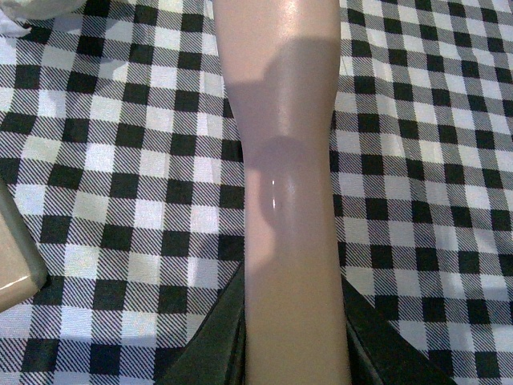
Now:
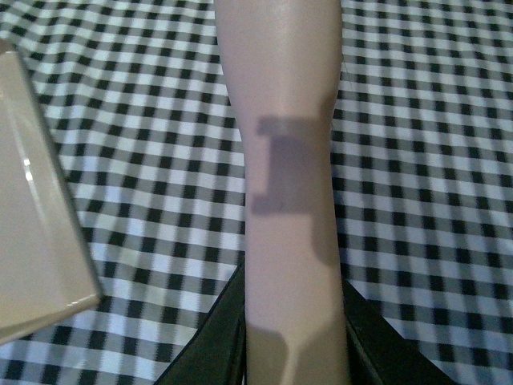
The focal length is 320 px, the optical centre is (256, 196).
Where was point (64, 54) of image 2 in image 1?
out of view
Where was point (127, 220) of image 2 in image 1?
[86, 142]
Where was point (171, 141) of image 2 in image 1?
[149, 16]
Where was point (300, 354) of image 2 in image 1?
moved
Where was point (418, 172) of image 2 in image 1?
[501, 76]
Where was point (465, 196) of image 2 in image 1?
out of view
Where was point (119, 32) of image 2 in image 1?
out of view
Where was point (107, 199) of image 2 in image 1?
[43, 107]
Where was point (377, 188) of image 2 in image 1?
[454, 97]
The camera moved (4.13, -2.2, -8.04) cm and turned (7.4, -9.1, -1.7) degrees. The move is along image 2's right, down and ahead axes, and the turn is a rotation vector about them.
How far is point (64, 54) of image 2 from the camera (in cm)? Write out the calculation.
Same point in image 1: out of view, so can't triangulate
Depth: about 26.3 cm
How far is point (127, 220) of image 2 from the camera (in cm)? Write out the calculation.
Same point in image 1: (86, 142)
Lens distortion: small
Corrected for the turn = (86, 142) rotated by (-7.4, 9.1, 1.7) degrees = (149, 182)
Shift in y = 182 - 220 = -38 px
Pixels from centre = 182 - 196 = -14 px
Depth = (focal length * move down - pixels from centre * move ahead) / shift = (320 * (-2.2) - (-14) * (-8.04)) / (-38) = (-704 - 112.56) / (-38) = -816.56 / (-38) = 21.5 cm
